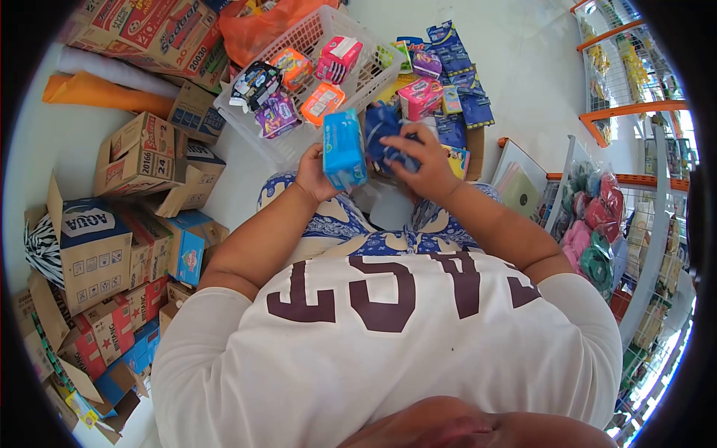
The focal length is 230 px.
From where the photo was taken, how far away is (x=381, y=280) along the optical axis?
17.9 centimetres

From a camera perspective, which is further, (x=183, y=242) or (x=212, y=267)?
(x=183, y=242)

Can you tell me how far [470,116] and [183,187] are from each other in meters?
1.067

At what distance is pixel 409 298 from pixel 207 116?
42.07 inches

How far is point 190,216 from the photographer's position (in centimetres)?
90.0

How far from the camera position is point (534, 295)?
14.7 cm

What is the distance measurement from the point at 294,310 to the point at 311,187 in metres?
0.270

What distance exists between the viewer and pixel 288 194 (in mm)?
387

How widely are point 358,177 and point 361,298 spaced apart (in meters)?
0.250

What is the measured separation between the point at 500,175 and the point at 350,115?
0.849 metres

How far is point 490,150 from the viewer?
52.83 inches

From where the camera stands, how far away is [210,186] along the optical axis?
0.949 metres

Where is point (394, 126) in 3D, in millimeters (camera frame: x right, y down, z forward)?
(59, -144, 320)

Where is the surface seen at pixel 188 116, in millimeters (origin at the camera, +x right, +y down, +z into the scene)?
(-673, -428, 670)

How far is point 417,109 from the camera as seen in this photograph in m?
0.616

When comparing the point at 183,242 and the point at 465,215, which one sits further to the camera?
the point at 183,242

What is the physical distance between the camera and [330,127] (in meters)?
0.374

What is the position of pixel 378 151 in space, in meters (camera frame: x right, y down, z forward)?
(0.036, -0.107, 0.336)

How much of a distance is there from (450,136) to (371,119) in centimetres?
50.0

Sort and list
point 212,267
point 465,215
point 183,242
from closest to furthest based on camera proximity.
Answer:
point 212,267, point 465,215, point 183,242

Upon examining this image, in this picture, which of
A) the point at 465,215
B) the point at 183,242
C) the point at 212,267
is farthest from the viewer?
the point at 183,242

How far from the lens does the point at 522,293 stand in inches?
5.96
